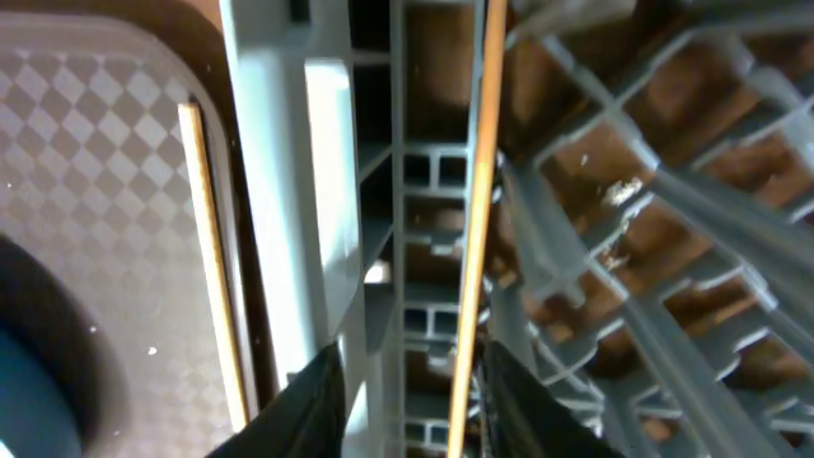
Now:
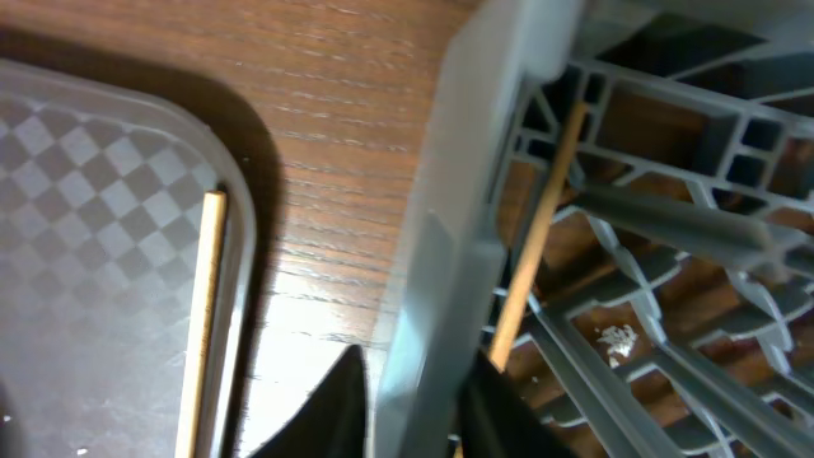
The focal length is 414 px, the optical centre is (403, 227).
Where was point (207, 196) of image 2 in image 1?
[181, 111]
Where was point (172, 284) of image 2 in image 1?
[178, 200]
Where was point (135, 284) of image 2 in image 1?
[149, 205]
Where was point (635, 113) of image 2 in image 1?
out of view
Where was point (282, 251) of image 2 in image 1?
hidden
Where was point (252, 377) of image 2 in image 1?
[266, 277]
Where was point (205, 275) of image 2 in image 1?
[199, 186]
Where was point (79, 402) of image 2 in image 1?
[138, 312]
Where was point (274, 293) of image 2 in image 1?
hidden
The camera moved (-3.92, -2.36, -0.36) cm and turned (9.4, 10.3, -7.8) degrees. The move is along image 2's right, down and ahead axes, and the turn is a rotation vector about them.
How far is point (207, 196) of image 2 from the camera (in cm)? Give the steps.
Match in image 1: (181, 111)
Lens distortion: small
Without the rotation = (181, 111) rotated by (-9.4, -10.3, 7.8) degrees = (101, 136)
Disparity in x = 101 - 207 = -106 px
Pixels from centre = 101 - 403 = -302 px
Depth = (focal length * move right - pixels from centre * move ahead) / disparity = (414 * (-3.92) - (-302) * (-0.36)) / (-106) = (-1622.88 - 108.72) / (-106) = -1731.6 / (-106) = 16.3 cm
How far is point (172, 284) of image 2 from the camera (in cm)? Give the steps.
Match in image 1: (178, 200)
Lens distortion: small
Without the rotation = (178, 200) rotated by (-9.4, -10.3, 7.8) degrees = (73, 229)
Disparity in x = 73 - 172 = -99 px
Pixels from centre = 73 - 403 = -330 px
Depth = (focal length * move right - pixels from centre * move ahead) / disparity = (414 * (-3.92) - (-330) * (-0.36)) / (-99) = (-1622.88 - 118.8) / (-99) = -1741.68 / (-99) = 17.6 cm
